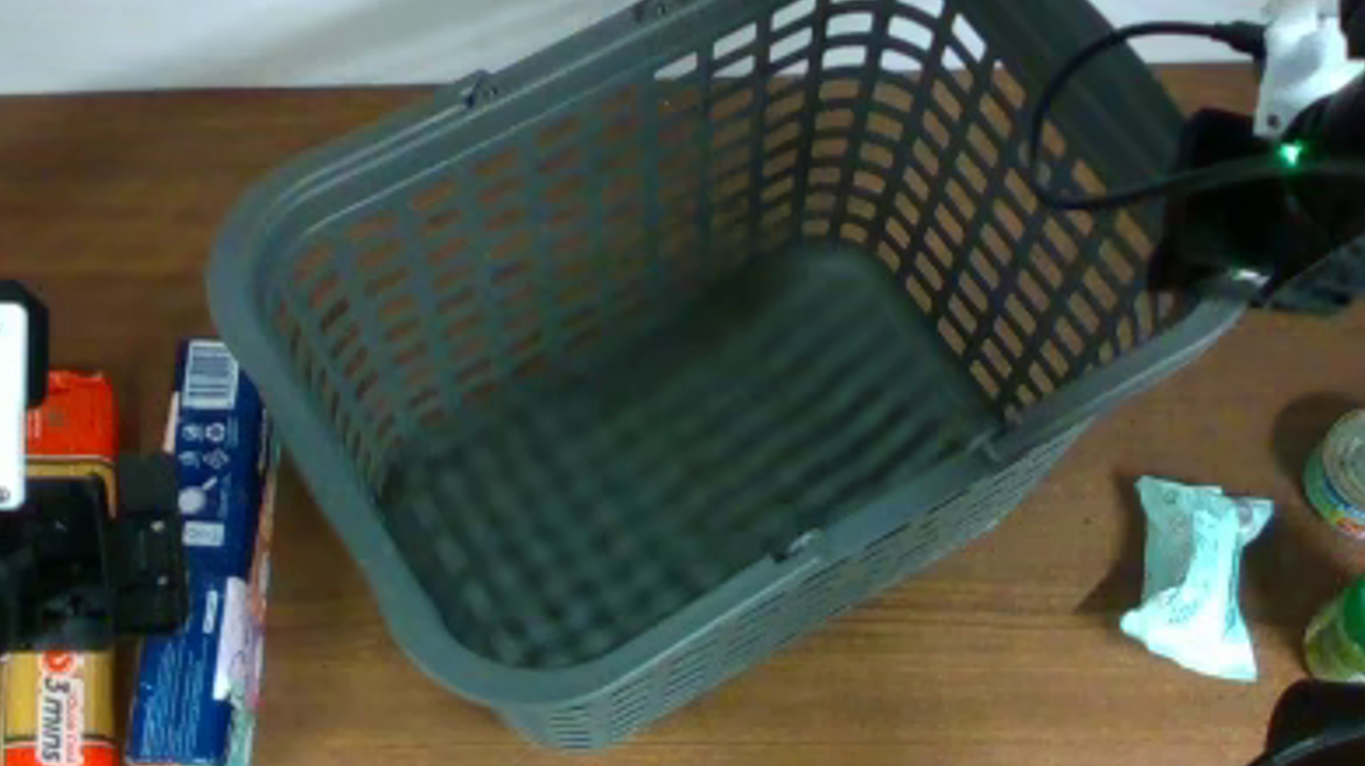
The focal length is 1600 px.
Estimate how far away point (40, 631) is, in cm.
57.0
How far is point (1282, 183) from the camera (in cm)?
62.0
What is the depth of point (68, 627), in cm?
57.0
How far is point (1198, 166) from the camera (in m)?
0.66
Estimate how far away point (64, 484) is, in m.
0.55
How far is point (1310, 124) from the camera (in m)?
0.61
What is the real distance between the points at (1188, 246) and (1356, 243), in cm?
6.2
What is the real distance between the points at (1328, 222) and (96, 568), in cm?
47.7
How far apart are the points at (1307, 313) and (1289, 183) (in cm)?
8.5
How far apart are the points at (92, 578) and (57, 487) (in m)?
0.03
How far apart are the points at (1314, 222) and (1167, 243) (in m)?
0.06
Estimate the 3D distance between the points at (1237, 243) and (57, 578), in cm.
48.0
